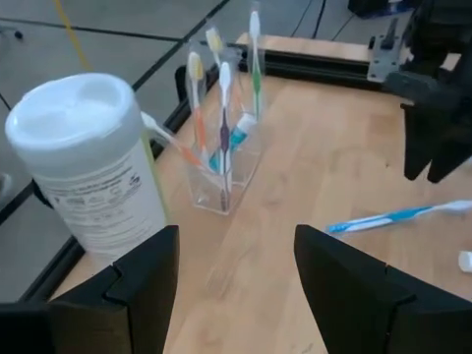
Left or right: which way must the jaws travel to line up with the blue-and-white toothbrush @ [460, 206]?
right
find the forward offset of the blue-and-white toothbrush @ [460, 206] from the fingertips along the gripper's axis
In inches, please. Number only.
10
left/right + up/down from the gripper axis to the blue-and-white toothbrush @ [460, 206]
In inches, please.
right: 12 and down: 4
